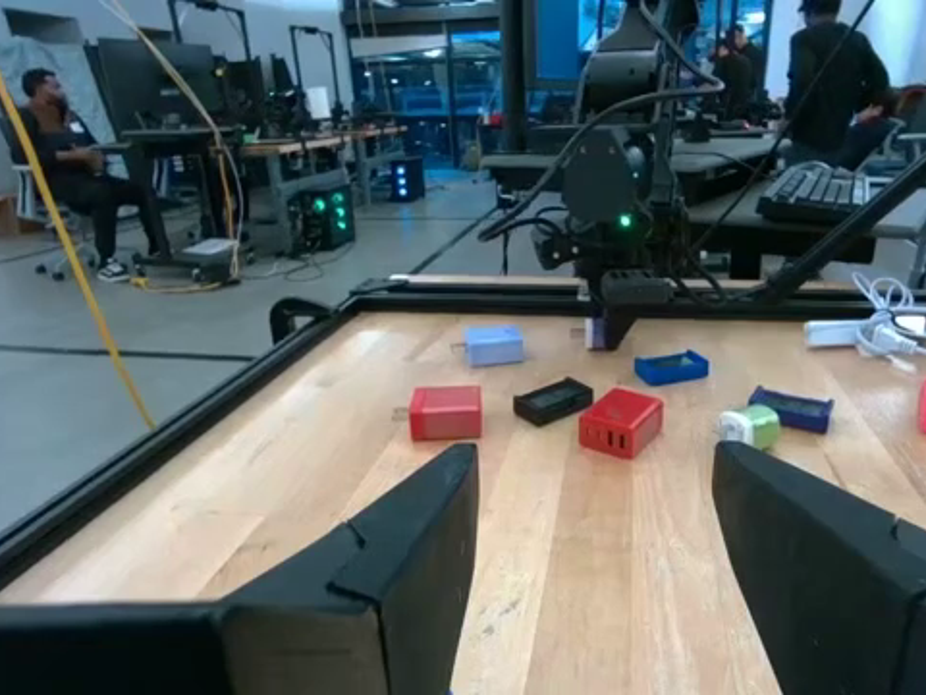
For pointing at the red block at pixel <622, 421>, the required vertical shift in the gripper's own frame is down.
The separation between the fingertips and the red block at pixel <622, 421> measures 357 millimeters.
